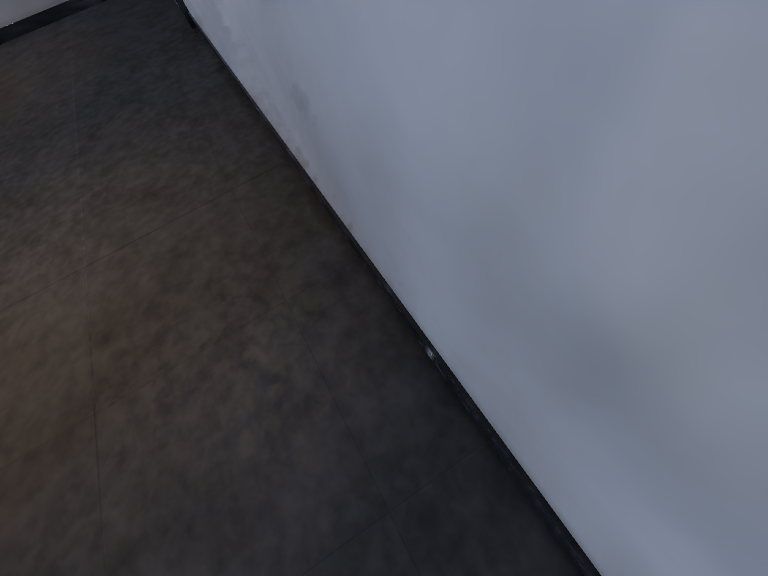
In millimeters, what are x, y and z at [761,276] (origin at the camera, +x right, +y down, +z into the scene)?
(122, -4, 99)

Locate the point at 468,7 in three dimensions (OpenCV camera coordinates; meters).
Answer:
(0.039, -0.129, 0.140)

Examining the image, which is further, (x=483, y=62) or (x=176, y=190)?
(x=176, y=190)

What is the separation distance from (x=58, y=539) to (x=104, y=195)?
1247 mm

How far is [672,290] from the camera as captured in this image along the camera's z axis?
12.8 cm

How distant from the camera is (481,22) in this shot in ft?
0.454

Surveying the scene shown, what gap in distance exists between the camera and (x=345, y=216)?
32.43 inches

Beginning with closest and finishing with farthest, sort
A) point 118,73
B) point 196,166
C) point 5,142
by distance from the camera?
point 196,166
point 5,142
point 118,73

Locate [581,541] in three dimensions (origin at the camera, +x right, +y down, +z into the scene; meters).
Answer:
(0.313, 0.402, 0.484)

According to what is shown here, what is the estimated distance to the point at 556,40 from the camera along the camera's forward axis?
11.5 cm

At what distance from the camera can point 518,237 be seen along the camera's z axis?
201 mm

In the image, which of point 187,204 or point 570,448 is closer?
point 570,448

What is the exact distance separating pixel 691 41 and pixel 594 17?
0.101ft

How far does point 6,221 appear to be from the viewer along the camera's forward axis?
4.419ft

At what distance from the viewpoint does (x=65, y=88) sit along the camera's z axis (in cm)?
193.0

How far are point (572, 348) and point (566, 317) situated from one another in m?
0.029

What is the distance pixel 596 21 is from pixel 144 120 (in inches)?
83.55

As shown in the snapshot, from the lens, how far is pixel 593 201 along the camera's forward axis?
138 millimetres

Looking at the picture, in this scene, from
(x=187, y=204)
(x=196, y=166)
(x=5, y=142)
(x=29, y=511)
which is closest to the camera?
(x=29, y=511)

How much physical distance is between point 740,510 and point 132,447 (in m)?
1.084

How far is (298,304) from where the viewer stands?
2.984 ft

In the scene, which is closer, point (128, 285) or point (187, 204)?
point (128, 285)

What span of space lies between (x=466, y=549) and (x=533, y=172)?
0.716 metres
